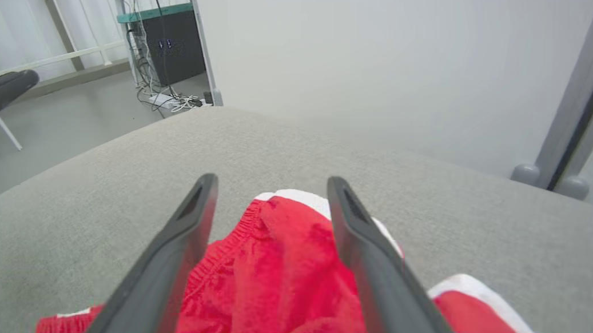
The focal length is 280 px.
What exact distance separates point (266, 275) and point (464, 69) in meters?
0.56

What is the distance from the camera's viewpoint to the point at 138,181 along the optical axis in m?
0.35

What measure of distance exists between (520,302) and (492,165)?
18.70 inches

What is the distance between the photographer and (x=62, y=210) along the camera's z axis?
1.019 ft

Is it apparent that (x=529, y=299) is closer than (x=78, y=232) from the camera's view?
Yes

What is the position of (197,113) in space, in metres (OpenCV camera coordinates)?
(-0.207, -0.112, 0.573)

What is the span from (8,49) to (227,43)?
186.6cm

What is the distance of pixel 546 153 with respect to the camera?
0.53 meters

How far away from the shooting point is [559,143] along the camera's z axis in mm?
511

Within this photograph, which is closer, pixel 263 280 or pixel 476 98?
pixel 263 280

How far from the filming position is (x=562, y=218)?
0.905 feet

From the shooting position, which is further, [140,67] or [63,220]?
[140,67]

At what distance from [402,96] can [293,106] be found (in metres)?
0.34

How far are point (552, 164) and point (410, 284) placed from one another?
0.64 metres

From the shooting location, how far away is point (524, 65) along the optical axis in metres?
0.49

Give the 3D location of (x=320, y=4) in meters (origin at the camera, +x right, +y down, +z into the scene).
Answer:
(0.056, -0.386, 0.669)

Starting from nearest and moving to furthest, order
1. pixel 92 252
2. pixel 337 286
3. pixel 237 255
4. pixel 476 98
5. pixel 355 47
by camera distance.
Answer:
pixel 337 286
pixel 237 255
pixel 92 252
pixel 476 98
pixel 355 47

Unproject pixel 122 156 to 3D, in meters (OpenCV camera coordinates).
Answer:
(-0.269, -0.016, 0.414)

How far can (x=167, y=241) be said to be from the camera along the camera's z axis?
0.243ft

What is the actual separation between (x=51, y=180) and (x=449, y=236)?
0.50 meters

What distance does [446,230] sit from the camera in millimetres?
258

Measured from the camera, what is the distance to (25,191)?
0.35 m

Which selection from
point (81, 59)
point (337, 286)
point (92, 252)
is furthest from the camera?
point (81, 59)
